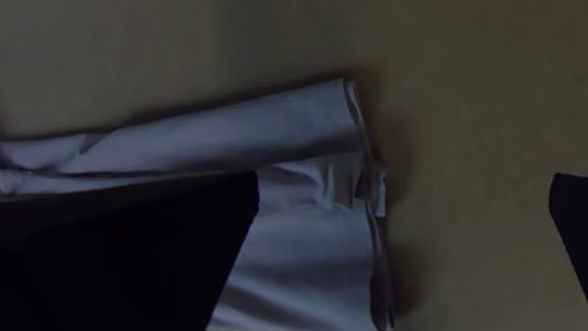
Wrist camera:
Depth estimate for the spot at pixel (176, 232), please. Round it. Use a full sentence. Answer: From the viewpoint of this photo, the spot at pixel (176, 232) is 8 centimetres away.
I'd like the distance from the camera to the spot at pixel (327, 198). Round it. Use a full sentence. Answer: The estimated depth of the spot at pixel (327, 198) from the camera is 33 centimetres.
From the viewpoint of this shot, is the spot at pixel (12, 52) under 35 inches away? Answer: yes
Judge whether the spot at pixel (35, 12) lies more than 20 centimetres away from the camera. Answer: yes
